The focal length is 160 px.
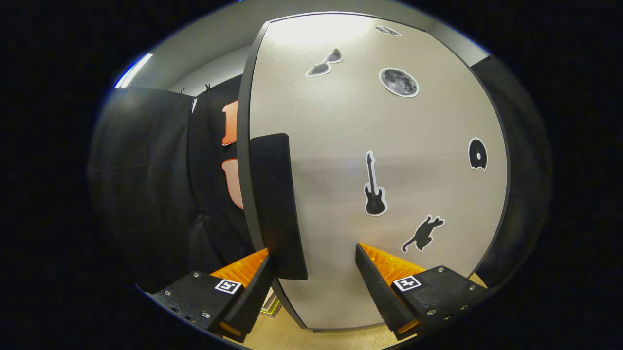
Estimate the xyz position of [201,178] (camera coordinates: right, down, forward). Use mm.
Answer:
(-632, -17, 716)

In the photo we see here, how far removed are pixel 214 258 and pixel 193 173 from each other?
58.0cm

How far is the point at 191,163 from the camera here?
0.717m

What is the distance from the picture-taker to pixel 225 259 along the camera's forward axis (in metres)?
0.727

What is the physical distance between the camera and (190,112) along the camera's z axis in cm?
71.4

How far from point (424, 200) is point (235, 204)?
782 millimetres

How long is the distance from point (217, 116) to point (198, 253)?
904 mm

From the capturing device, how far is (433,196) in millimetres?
122

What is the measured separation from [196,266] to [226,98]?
1134 mm

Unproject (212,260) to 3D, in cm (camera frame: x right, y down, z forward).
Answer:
(-60.8, 53.2, 67.7)

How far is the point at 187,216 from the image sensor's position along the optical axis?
656 mm

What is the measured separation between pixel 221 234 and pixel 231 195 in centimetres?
27.7

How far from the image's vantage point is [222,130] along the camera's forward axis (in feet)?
2.261

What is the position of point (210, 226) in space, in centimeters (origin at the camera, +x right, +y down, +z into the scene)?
(-59.7, 29.4, 72.1)

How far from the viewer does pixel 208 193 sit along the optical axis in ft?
2.353

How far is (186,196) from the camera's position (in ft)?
2.207

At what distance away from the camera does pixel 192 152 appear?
71.6 cm
